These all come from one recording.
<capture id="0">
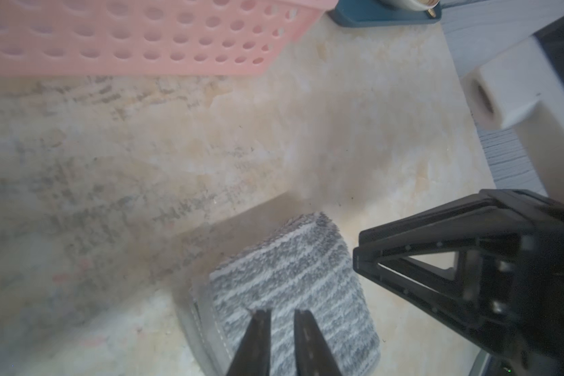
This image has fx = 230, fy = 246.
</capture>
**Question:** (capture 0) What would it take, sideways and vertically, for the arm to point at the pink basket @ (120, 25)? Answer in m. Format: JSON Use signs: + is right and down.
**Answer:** {"right_m": -0.069, "down_m": -0.101}

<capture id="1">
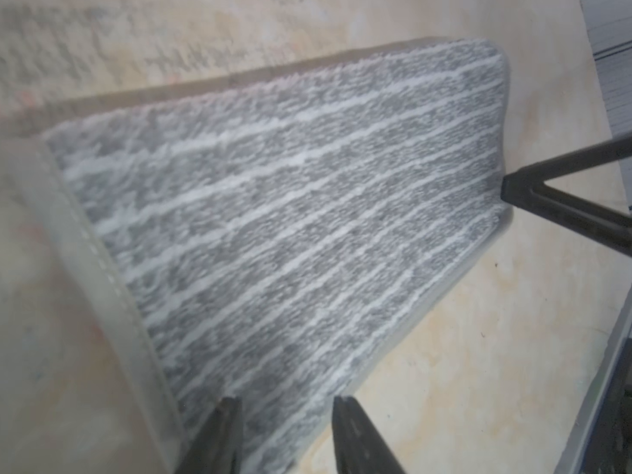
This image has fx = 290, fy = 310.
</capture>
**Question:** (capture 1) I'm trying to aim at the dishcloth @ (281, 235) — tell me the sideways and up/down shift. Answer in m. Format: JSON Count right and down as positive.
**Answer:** {"right_m": 0.002, "down_m": -0.038}

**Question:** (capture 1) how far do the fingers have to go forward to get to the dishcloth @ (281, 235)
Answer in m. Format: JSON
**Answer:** {"value_m": 0.035}

